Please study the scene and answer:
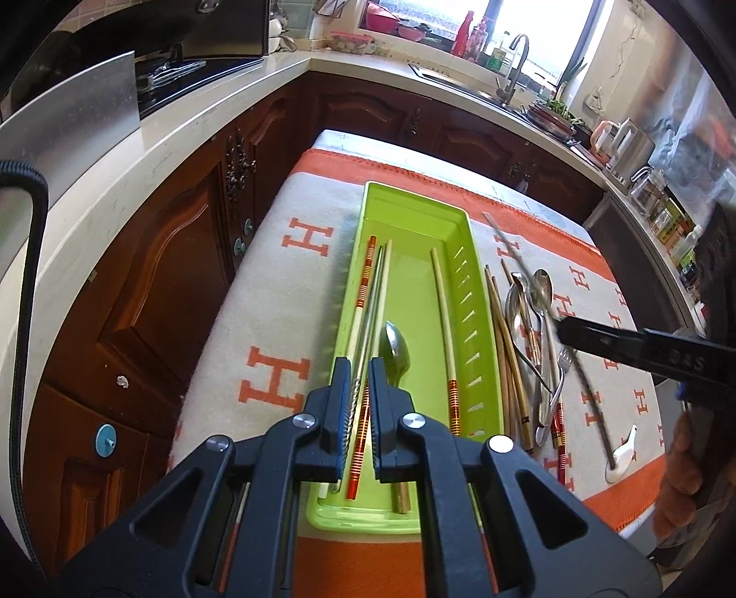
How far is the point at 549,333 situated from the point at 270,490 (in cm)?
33.3

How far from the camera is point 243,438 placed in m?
0.16

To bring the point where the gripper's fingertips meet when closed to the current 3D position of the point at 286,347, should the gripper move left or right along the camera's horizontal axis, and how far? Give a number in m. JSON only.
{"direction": "left", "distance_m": 0.057}

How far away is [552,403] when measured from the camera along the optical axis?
0.22 meters

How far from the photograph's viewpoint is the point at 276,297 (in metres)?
0.23

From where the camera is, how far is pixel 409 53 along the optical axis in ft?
3.13

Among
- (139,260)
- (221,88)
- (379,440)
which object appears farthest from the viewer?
(221,88)

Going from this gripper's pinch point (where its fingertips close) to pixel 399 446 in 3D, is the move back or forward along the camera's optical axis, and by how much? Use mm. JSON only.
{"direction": "back", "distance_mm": 56}

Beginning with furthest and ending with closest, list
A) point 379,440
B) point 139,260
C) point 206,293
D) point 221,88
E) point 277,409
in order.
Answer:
1. point 206,293
2. point 221,88
3. point 139,260
4. point 277,409
5. point 379,440

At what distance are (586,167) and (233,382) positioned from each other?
1155mm

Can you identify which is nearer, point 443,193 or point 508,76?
point 443,193

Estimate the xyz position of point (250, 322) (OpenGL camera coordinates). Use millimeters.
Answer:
(-88, -26, -213)

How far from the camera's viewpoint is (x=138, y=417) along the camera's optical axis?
232 mm

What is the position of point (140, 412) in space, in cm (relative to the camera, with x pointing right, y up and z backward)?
(-26.4, -14.6, -23.7)

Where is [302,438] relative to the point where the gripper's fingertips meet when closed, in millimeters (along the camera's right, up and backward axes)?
(-17, -8, 58)

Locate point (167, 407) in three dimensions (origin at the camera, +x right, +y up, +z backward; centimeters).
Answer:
(-27.4, -16.6, -30.5)

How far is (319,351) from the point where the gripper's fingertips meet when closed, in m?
0.09

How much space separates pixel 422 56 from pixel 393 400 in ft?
4.75

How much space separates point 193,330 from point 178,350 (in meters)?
0.05

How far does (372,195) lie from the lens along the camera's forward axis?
0.984 feet

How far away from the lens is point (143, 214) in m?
0.21

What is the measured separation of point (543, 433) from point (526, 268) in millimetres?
226

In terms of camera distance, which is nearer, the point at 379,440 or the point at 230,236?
the point at 379,440

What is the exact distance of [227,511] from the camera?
5.1 cm

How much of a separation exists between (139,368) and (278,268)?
0.21 m

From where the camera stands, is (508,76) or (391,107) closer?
(391,107)

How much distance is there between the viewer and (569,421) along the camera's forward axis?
21.5cm
